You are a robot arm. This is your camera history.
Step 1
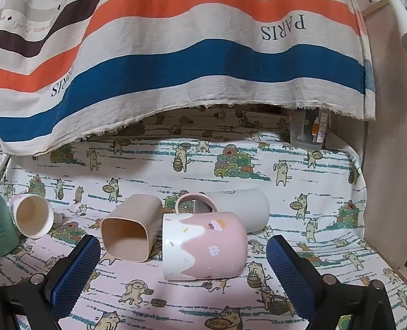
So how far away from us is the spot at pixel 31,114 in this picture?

13.3 in

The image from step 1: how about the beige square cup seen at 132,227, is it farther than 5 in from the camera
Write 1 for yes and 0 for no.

1

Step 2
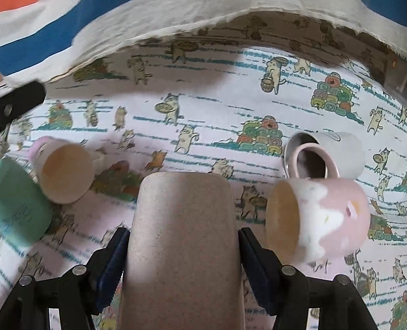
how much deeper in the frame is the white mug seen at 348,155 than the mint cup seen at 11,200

3.0 in

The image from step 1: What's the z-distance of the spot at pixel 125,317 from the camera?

5.8 in

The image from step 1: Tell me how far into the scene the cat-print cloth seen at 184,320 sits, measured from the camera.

6.1 in

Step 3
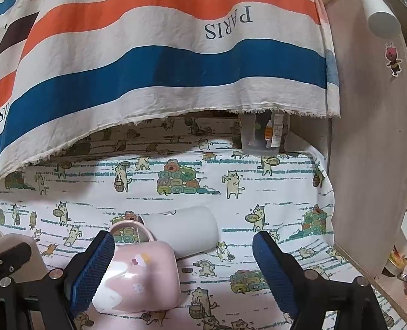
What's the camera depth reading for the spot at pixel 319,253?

12.0 in

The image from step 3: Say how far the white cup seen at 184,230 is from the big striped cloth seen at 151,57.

10.0 in

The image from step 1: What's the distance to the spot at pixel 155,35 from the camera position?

11.7 in

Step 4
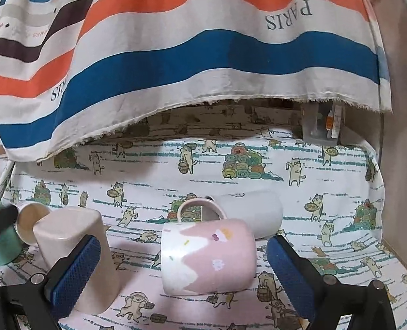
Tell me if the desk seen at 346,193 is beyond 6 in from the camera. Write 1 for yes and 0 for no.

1

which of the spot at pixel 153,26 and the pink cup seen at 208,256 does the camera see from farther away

the spot at pixel 153,26

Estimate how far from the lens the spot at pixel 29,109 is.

13.4 in

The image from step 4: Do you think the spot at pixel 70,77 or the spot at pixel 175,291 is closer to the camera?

the spot at pixel 175,291

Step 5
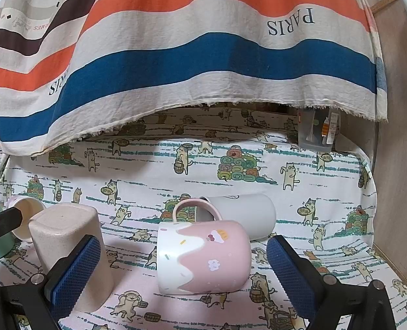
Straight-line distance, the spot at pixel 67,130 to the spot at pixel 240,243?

11.9 in

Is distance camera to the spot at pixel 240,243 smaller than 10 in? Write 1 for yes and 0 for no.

1

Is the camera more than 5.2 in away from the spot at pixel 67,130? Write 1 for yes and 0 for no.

1

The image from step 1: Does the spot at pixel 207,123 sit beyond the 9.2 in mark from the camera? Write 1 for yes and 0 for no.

1

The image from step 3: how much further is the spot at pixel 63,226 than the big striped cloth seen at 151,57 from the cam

3.2 in

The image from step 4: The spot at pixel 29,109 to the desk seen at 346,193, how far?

29.1 in

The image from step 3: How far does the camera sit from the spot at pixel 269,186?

14.1 in

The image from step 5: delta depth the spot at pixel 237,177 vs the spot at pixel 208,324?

8.0 in

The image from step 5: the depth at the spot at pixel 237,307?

6.9 in

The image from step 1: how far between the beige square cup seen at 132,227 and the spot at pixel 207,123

12.9 in

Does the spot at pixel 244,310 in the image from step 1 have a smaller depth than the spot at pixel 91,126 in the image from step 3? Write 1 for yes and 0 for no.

1

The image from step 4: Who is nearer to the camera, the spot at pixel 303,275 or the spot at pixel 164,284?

the spot at pixel 303,275

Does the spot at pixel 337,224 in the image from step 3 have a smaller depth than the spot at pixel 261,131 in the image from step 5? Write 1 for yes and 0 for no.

1

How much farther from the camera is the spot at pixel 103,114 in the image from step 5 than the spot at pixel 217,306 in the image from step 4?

3.3 in

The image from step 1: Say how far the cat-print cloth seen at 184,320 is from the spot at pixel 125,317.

2.4 in

